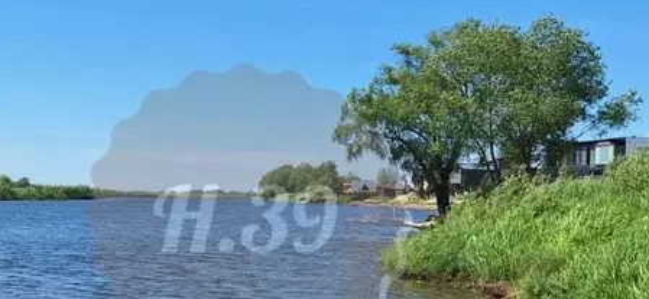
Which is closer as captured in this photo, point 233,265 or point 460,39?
point 233,265

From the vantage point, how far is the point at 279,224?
7757cm

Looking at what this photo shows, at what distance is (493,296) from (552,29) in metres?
40.8

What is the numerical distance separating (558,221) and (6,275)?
19.0 meters

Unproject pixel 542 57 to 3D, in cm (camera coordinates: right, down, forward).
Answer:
(1502, -630, 5889)

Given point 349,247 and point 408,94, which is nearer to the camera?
point 349,247

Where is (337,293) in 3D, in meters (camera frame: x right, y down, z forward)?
(0.39, 4.45, 25.07)

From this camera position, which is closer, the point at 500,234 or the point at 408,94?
the point at 500,234

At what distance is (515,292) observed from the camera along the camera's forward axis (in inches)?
828

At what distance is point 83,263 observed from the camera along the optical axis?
34382 millimetres

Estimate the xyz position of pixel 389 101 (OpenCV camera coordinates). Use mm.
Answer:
(5089, -3714, 66458)

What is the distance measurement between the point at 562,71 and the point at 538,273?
40793 mm

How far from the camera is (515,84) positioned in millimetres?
59219

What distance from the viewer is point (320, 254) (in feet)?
135

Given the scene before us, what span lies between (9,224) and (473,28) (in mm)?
41576

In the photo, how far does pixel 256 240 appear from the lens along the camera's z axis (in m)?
54.5

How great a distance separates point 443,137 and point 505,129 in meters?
6.17

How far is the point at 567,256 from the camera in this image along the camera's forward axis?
21.5 metres

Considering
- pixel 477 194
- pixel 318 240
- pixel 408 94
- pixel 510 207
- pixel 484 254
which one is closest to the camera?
pixel 484 254

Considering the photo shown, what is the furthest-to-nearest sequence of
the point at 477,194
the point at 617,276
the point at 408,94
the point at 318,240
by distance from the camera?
the point at 408,94 → the point at 318,240 → the point at 477,194 → the point at 617,276

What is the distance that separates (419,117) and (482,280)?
1583 inches

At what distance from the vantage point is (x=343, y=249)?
45429 mm

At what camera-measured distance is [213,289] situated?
25931 millimetres
